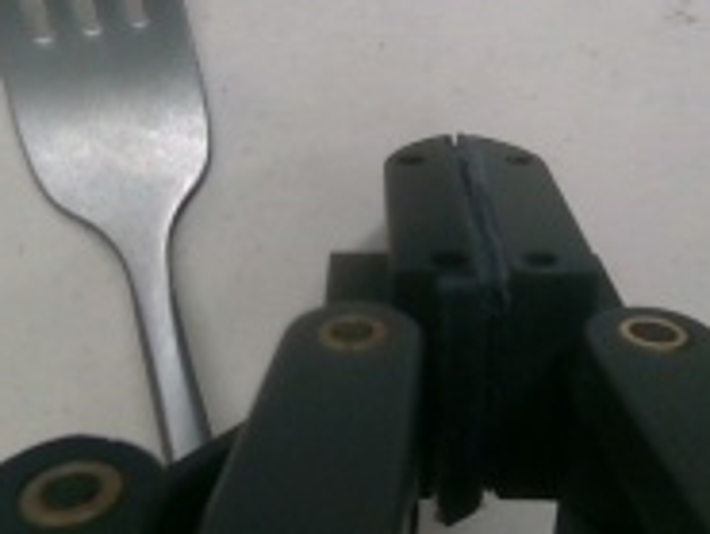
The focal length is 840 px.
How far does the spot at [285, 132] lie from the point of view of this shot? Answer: 111mm
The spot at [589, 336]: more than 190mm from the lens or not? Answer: No
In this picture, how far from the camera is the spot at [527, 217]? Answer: 90mm
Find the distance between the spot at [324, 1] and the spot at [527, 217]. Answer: 45mm
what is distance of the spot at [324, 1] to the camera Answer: 114mm
